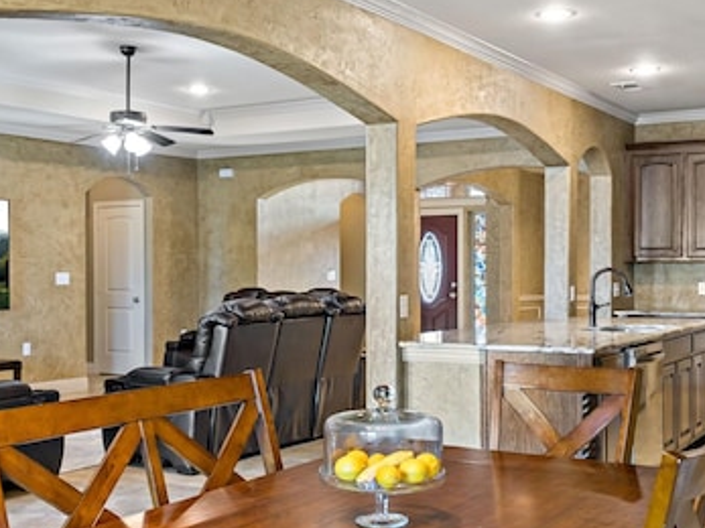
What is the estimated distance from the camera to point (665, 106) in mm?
7712

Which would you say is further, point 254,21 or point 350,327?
point 350,327

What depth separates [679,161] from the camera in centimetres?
770

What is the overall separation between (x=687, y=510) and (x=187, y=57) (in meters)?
5.80

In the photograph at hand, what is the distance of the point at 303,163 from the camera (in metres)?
10.4

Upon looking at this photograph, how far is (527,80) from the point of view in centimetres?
623

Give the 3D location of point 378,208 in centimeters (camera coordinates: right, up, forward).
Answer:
(14, 29, 490)

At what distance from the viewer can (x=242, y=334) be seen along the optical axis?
5.70 metres

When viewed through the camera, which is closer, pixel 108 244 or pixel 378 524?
pixel 378 524

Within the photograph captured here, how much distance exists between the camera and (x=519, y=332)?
17.7 ft

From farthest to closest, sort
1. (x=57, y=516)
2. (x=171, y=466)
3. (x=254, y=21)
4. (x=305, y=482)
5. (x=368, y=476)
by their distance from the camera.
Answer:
(x=171, y=466) → (x=57, y=516) → (x=254, y=21) → (x=305, y=482) → (x=368, y=476)

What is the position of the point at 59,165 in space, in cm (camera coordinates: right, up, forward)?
(-286, 96, 951)

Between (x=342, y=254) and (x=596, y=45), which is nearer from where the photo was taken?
(x=596, y=45)

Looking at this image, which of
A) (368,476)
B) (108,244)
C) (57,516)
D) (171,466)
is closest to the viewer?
(368,476)

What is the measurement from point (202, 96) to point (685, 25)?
175 inches

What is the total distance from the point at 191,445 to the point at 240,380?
225 millimetres

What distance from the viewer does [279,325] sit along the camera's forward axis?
600cm

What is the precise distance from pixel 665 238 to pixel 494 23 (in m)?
3.42

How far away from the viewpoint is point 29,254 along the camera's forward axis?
30.3 ft

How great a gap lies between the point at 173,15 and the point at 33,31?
9.25ft

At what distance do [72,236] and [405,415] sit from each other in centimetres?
808

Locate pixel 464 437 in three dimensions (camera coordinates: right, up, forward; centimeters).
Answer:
(57, -89, 484)

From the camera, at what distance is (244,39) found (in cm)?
391
